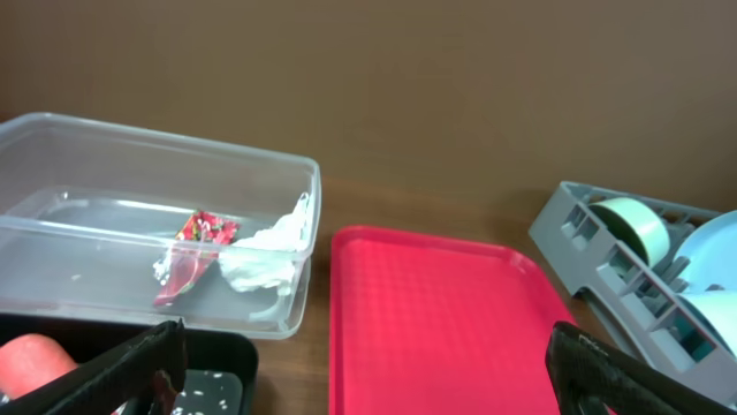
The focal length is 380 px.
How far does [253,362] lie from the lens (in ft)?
0.963

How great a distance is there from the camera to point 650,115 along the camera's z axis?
600 mm

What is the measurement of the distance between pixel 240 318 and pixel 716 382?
44.1 cm

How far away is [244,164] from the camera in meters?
0.439

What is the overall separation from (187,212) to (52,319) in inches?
8.11

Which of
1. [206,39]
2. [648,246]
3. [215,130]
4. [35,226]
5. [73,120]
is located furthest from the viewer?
[215,130]

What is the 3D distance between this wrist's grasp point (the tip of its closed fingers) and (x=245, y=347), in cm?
23.6

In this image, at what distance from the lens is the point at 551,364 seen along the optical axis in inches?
3.71

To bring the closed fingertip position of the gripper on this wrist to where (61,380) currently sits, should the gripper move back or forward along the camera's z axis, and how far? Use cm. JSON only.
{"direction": "back", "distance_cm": 3.1}

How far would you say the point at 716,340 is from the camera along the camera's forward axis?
13.49 inches

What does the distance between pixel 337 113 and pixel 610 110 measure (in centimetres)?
43.7

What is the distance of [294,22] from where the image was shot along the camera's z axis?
51.5cm

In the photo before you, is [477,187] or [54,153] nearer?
[54,153]

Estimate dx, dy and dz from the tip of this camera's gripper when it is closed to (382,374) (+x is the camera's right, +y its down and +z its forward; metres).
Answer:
(0.014, 0.120, 0.251)

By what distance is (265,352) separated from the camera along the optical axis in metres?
0.340

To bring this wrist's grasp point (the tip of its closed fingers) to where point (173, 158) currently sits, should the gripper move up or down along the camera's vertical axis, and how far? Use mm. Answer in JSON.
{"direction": "up", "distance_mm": 92}

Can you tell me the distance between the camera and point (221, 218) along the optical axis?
1.481 ft

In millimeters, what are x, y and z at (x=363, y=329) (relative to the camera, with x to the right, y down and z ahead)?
(-6, 124, 385)

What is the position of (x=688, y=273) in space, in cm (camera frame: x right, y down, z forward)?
(44.7, 9.1, 51.7)

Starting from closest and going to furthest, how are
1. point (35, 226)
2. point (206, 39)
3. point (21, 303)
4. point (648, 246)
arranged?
point (35, 226), point (21, 303), point (648, 246), point (206, 39)

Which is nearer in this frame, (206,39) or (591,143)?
(206,39)

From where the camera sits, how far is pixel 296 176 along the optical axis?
45.0cm

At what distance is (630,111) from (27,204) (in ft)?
2.718

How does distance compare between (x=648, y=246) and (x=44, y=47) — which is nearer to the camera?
(x=648, y=246)

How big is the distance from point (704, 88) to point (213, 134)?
0.778 metres

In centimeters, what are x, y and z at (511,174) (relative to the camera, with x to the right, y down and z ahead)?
(25.1, -6.0, 65.3)

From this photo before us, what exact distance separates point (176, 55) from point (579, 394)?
0.616 meters
